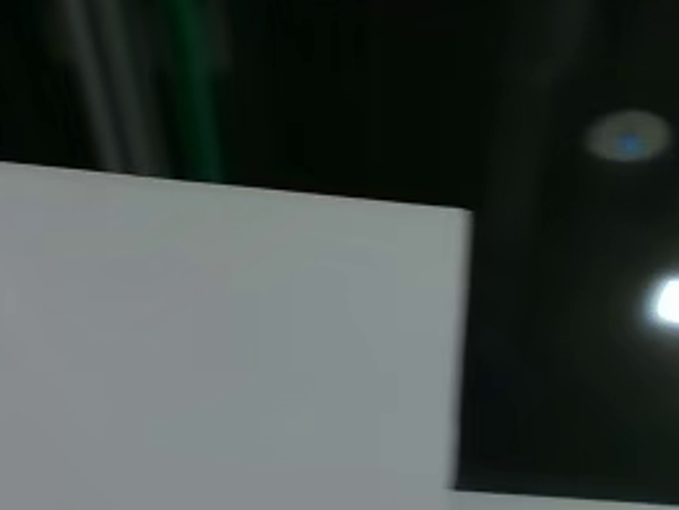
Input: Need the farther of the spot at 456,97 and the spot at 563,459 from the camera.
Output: the spot at 563,459
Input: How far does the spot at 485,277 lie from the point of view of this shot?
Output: 3.44 m
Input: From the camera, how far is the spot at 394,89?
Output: 2.97 m
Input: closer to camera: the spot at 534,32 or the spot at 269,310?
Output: the spot at 269,310
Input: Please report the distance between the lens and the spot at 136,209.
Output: 1.03 m
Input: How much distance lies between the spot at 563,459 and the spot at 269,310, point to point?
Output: 2.86 m
